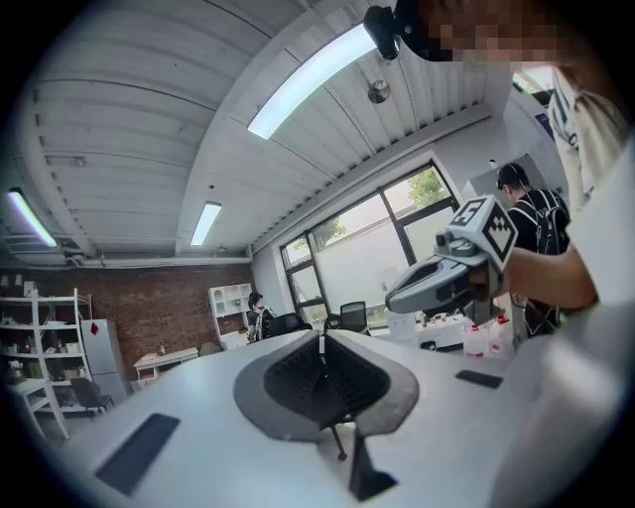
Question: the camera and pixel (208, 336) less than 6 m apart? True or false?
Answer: True.

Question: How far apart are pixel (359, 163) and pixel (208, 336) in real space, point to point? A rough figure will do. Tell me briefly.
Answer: Best guess: 4.5 m.

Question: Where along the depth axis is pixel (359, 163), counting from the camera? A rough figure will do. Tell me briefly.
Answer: 2.0 m, roughly.

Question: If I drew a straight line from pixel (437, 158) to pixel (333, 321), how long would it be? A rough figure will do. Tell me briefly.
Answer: About 3.1 m, straight-line.

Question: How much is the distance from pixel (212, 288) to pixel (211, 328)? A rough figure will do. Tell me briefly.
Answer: approx 0.9 m

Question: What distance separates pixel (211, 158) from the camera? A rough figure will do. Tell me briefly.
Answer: 1.2 m or so.

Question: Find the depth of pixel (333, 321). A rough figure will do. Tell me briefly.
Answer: It's 2.6 m away.

